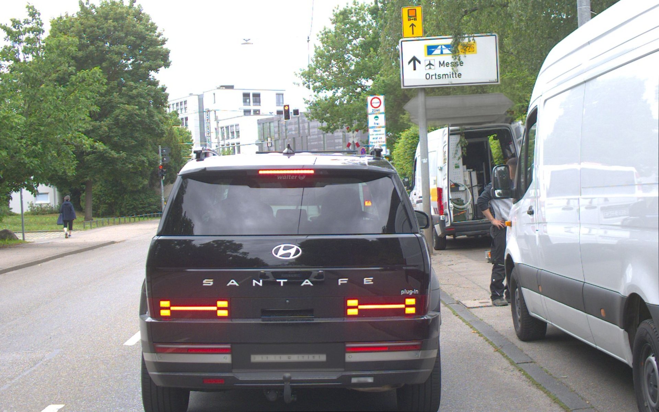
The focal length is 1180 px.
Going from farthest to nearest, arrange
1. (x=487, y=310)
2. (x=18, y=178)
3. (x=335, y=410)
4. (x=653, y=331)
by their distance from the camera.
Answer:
(x=18, y=178), (x=487, y=310), (x=335, y=410), (x=653, y=331)

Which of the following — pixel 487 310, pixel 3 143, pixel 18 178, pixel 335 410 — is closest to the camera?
pixel 335 410

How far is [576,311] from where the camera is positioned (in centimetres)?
858

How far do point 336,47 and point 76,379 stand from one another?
2175 inches

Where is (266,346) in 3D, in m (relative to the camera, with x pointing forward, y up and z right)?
(6.68, -0.82, -0.35)

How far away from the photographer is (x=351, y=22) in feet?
208

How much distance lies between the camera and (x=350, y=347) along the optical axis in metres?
6.72

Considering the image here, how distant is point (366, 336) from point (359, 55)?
5832 centimetres

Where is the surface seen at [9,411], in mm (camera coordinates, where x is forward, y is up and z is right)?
(8006, -1418, -2166)

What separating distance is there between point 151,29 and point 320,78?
9721mm

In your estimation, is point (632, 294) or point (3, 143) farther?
point (3, 143)

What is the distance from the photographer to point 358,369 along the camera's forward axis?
21.7ft

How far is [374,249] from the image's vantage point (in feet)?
21.9

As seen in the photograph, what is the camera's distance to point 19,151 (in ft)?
112

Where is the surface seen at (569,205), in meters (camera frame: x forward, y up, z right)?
(8.54, -0.02, 1.76)

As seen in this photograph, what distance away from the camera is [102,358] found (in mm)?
10345

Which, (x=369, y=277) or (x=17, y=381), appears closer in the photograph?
(x=369, y=277)

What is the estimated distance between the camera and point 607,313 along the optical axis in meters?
7.42

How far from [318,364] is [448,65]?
17.8m

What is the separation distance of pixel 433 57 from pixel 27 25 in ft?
55.5

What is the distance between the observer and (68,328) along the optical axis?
42.3 feet

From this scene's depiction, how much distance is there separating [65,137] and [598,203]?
31444mm

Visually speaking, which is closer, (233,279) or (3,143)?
(233,279)
